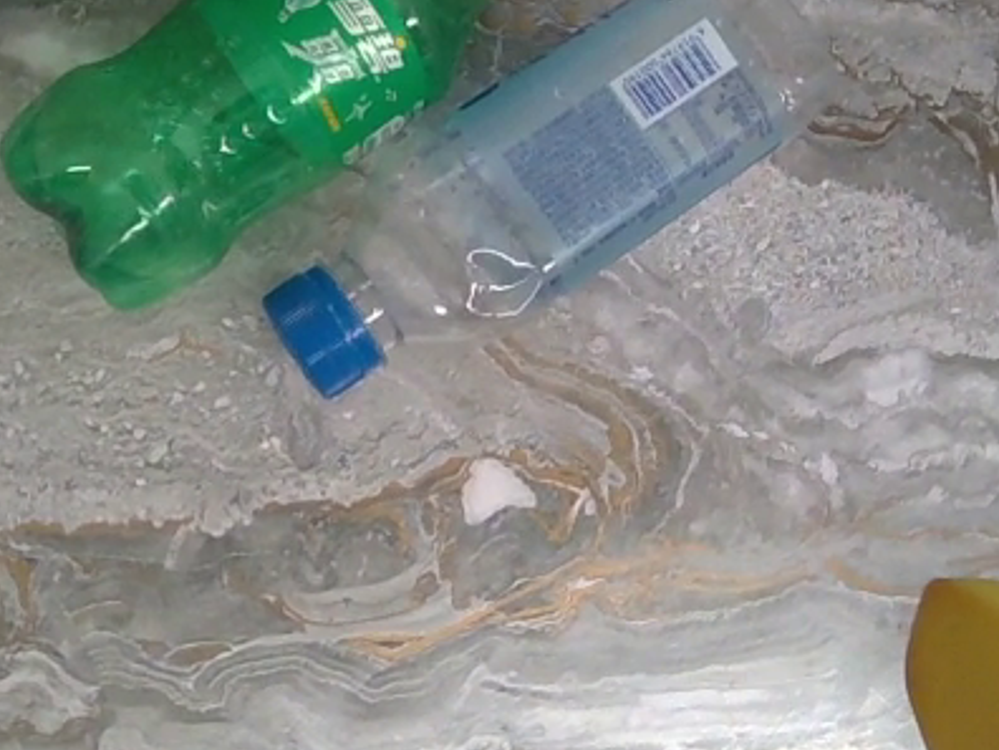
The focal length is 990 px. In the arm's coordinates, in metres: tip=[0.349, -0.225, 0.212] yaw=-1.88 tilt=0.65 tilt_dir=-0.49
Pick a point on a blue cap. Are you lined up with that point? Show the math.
Blue cap: at (319, 324)
Where the gripper would land if lowered vertically: (315, 522)
Gap right in the image ≈ -0.002 m
Gap up in the image ≈ 0.050 m
Image right, in the arm's axes = (cos(yaw), sin(yaw)) = (cos(-1.88), sin(-1.88)) = (-0.304, -0.953)
Image up, in the arm's axes = (-sin(yaw), cos(yaw)) = (0.953, -0.304)
Move = gap right × image right + gap up × image up = -0.002 × (-0.304, -0.953) + 0.050 × (0.953, -0.304) = (0.048, -0.013) m
Goal = tip + move = (0.349, -0.225) + (0.048, -0.013) = (0.397, -0.238) m
Length of the move = √(0.048² + (-0.013)²) = 0.050 m
Lined up (within 0.02 m)? 0.050 ≥ 0.02, so no
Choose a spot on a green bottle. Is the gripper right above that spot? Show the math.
Green bottle: at (309, 51)
Where the gripper would land if lowered vertically: (315, 522)
Gap right in the image ≈ -0.006 m
Gap up in the image ≈ 0.112 m
Image right, in the arm's axes = (cos(yaw), sin(yaw)) = (cos(-1.88), sin(-1.88)) = (-0.304, -0.953)
Image up, in the arm's axes = (-sin(yaw), cos(yaw)) = (0.953, -0.304)
Move = gap right × image right + gap up × image up = -0.006 × (-0.304, -0.953) + 0.112 × (0.953, -0.304) = (0.109, -0.028) m
Goal = tip + move = (0.349, -0.225) + (0.109, -0.028) = (0.458, -0.253) m
Length of the move = √(0.109² + (-0.028)²) = 0.113 m
Lined up (within 0.02 m)? 0.113 ≥ 0.02, so no
